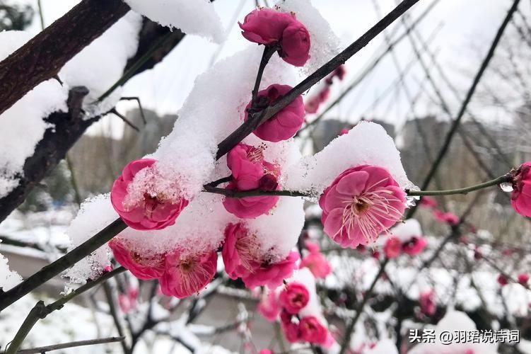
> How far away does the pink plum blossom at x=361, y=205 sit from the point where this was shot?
The camera is 15.1 centimeters from the pink plum blossom at x=361, y=205.
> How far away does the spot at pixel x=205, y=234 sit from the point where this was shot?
The camera is 17.1 centimeters from the spot at pixel x=205, y=234.
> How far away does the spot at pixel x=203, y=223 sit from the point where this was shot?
The camera is 17.0 centimeters from the spot at pixel x=203, y=223.
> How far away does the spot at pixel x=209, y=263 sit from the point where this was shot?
The camera is 17.3 centimeters from the spot at pixel x=209, y=263.
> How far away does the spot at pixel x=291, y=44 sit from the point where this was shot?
The camera is 14.8 centimeters from the spot at pixel x=291, y=44.
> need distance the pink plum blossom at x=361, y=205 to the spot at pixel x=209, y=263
Somewhere around 5.8 centimeters.
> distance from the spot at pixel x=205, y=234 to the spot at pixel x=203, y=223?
0.4 centimeters or so.
